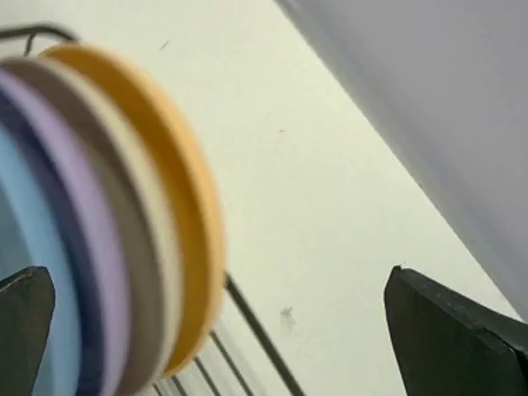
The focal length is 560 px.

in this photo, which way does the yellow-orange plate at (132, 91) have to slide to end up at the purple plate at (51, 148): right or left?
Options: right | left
left

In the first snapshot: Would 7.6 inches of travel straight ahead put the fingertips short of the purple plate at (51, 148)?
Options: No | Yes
No

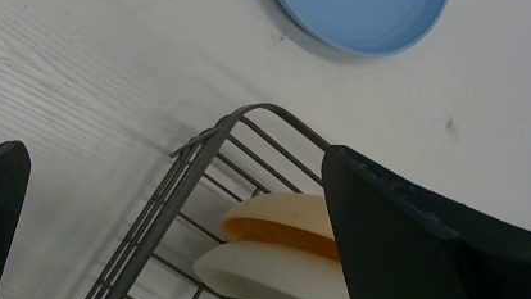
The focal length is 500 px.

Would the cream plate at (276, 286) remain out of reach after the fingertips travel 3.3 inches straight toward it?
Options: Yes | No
Yes

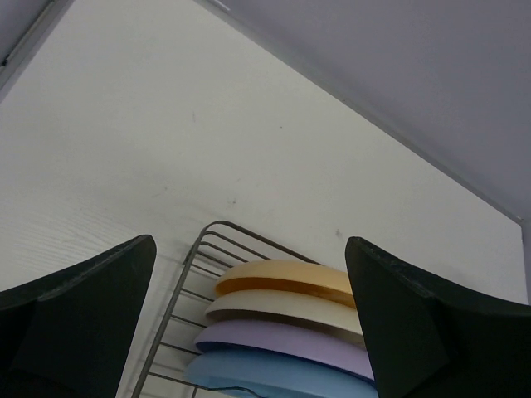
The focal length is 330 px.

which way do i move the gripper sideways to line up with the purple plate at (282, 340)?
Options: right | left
right

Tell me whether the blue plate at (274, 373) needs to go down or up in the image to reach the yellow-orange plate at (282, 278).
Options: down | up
up

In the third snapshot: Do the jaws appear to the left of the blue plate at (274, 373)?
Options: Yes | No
Yes

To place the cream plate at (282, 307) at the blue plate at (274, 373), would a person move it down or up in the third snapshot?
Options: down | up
down

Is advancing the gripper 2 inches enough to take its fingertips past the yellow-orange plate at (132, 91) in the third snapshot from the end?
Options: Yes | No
No

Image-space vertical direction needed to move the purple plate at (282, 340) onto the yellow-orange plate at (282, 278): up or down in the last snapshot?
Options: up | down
up

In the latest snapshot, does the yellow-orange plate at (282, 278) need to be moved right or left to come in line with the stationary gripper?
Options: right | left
left

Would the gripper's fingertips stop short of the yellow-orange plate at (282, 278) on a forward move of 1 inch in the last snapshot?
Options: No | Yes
Yes

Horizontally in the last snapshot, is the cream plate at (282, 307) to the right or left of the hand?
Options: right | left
right

